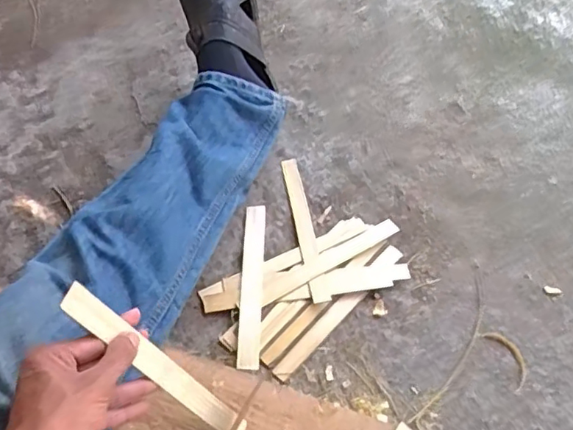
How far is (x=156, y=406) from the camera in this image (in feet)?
1.879

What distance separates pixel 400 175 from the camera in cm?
81.7

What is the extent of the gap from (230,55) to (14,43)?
0.384 metres

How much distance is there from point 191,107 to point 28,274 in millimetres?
296

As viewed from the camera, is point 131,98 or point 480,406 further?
point 131,98

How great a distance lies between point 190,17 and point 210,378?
0.468m

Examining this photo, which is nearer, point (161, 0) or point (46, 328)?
point (46, 328)

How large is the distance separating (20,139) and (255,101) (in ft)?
1.109

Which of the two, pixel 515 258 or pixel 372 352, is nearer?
pixel 372 352

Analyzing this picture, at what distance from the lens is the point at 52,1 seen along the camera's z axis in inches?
37.74

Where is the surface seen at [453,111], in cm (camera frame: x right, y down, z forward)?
(25.4, -15.7, 88.9)

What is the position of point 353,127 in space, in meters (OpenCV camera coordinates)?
(0.098, -0.128, 0.854)

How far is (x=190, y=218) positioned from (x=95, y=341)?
0.235 metres

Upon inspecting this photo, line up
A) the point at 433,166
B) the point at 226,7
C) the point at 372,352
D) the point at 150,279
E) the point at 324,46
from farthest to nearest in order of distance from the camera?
1. the point at 324,46
2. the point at 433,166
3. the point at 226,7
4. the point at 372,352
5. the point at 150,279

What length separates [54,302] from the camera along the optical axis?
512 mm

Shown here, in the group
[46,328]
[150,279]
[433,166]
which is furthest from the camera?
[433,166]

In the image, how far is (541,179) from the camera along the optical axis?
825 millimetres

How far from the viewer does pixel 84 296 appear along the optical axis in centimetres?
45.8

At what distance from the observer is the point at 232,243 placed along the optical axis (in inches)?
29.43

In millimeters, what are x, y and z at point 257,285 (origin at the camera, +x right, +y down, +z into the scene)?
(-35, 85, 705)

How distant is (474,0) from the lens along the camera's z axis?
3.364ft

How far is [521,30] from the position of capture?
0.994m

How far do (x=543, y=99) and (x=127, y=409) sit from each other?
0.761 m
